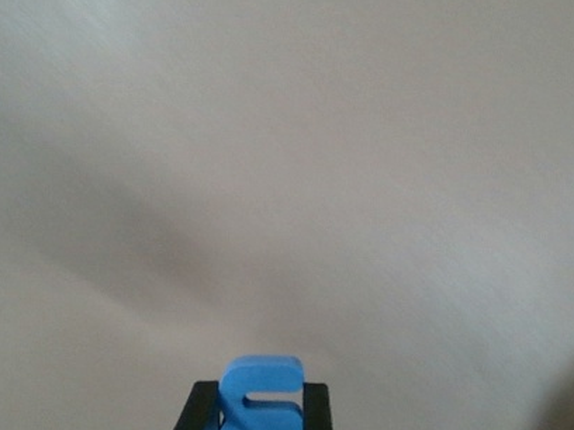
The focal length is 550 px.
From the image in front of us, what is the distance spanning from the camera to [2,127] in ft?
0.704

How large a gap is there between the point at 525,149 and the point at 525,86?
2.7 centimetres

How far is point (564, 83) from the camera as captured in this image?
0.234 m

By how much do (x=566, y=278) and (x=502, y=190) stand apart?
5.3 cm

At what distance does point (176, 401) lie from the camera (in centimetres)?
23.7

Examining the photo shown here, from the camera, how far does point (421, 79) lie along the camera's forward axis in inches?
8.96

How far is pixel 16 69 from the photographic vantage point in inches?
8.35

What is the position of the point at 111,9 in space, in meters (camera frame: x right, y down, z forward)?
(-0.068, -0.080, 0.212)

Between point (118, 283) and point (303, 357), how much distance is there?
0.280 feet

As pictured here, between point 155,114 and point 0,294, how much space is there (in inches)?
3.84

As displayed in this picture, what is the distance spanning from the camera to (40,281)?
0.735 ft

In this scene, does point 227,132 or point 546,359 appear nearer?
point 227,132

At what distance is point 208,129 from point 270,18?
0.166 feet

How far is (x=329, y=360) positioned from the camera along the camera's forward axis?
0.791 ft

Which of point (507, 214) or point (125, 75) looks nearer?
point (125, 75)

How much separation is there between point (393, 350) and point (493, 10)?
0.152 meters

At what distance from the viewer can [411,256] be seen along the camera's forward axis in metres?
0.238

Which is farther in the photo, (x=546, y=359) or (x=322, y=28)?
(x=546, y=359)

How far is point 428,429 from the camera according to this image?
25.1 centimetres

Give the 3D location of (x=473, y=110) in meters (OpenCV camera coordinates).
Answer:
(0.079, -0.045, 0.232)

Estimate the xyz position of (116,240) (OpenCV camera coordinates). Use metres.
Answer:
(-0.070, 0.011, 0.225)
